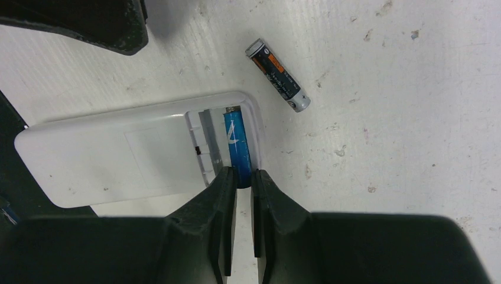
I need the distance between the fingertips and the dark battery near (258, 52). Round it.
roughly 7 cm
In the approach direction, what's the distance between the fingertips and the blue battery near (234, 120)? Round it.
1 cm ahead.
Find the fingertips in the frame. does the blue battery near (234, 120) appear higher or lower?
In the frame, the blue battery near (234, 120) appears higher than the fingertips.
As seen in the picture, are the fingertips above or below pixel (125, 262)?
In the picture, the fingertips are above pixel (125, 262).
